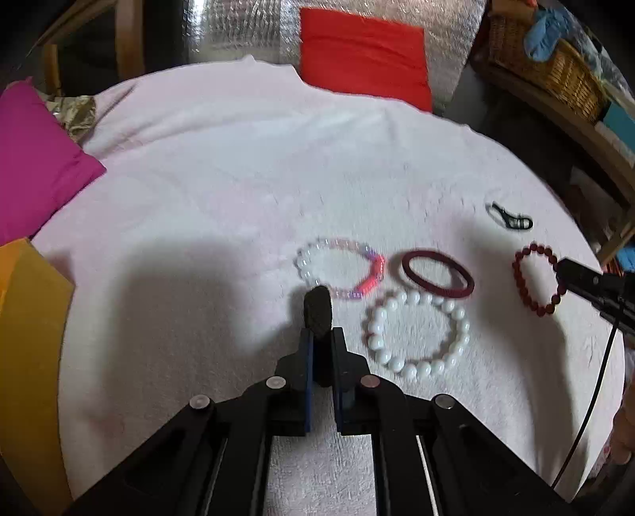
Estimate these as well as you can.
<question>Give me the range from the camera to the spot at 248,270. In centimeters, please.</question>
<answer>roughly 14.9 centimeters</answer>
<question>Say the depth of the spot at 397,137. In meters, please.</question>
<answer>roughly 0.297 meters</answer>
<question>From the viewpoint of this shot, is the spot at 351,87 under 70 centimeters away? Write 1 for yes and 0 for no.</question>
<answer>1</answer>
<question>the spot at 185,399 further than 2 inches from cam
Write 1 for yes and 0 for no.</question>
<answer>1</answer>
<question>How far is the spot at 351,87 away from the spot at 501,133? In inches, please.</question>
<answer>roughly 29.4 inches</answer>
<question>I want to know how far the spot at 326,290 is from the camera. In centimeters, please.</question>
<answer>roughly 13.8 centimeters</answer>
